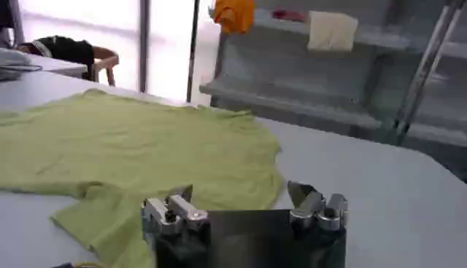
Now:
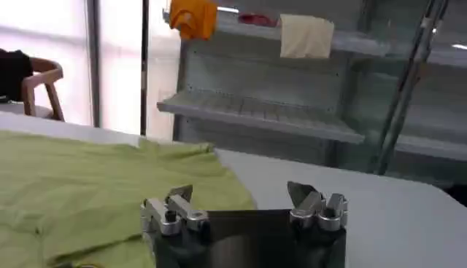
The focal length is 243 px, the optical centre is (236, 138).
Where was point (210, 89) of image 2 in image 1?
[243, 77]
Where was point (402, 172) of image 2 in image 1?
hidden
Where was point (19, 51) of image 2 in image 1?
[84, 40]
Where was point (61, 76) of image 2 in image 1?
[117, 62]
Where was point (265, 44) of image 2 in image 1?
[296, 37]
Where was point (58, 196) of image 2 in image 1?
[158, 130]
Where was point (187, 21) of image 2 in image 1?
[229, 16]
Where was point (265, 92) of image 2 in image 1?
[293, 80]
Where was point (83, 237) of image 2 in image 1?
[180, 148]
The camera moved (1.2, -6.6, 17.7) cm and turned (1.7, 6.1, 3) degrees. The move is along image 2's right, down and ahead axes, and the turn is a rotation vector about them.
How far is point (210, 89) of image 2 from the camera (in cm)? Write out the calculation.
Same point in image 1: (243, 77)
Lens distortion: small
Without the rotation = (243, 77) rotated by (-1.7, -6.1, -3) degrees = (214, 85)
Parallax in x = 214 - 210 = 4 px, too small to triangulate
Depth by eye ≈ 138.9 cm
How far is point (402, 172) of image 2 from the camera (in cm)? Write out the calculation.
Same point in image 1: hidden, so can't triangulate
Depth by eye ≈ 127.3 cm
